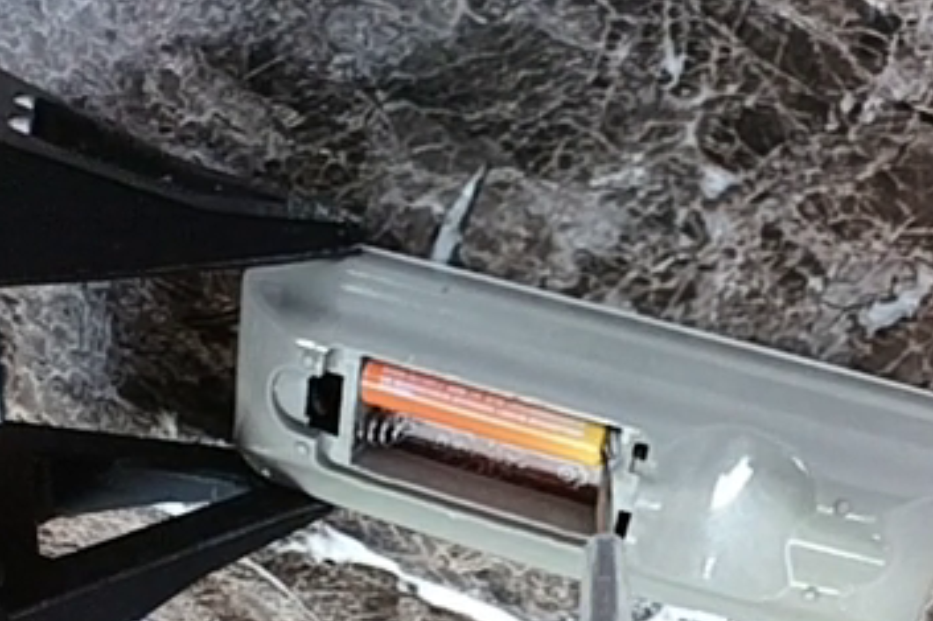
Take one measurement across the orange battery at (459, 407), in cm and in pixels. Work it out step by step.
True span ≈ 4.3 cm
Opposite edges: (359, 379), (604, 447)
Apparent span = √((604 − 359)² + (447 − 379)²) = 254 px
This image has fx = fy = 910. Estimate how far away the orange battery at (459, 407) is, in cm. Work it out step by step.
Depth = focal length × true span ÷ apparent span = 910 × 4.3 ÷ 254 = 15.4 cm
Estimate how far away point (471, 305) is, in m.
0.147
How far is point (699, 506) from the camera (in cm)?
14.3
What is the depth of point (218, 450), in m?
0.171
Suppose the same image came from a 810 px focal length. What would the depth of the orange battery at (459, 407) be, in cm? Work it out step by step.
Depth = focal length × true span ÷ apparent span = 810 × 4.3 ÷ 254 = 13.7 cm
